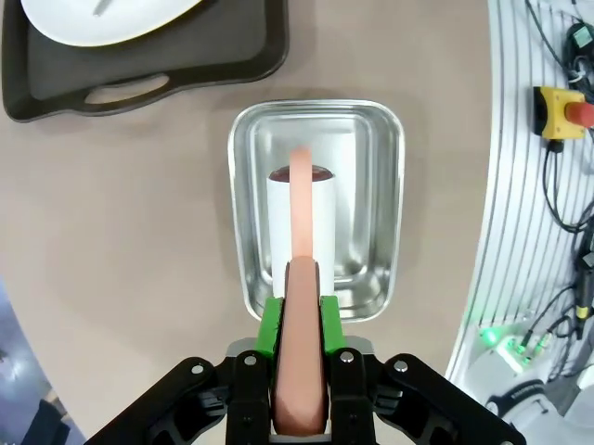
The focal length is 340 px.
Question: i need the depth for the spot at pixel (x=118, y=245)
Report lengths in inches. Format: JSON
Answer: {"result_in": 12.3}

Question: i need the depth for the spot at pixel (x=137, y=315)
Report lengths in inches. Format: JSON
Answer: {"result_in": 13.5}

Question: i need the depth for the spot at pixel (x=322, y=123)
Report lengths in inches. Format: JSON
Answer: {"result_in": 11.0}

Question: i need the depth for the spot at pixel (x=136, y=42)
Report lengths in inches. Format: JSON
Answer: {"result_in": 9.6}

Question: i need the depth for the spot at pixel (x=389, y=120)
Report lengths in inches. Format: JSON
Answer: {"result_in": 9.2}

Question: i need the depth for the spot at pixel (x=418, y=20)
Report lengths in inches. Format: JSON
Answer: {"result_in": 9.8}

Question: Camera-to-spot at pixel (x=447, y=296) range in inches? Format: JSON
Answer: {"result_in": 13.8}

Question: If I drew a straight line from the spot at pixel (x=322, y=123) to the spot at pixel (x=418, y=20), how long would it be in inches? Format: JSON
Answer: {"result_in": 5.3}

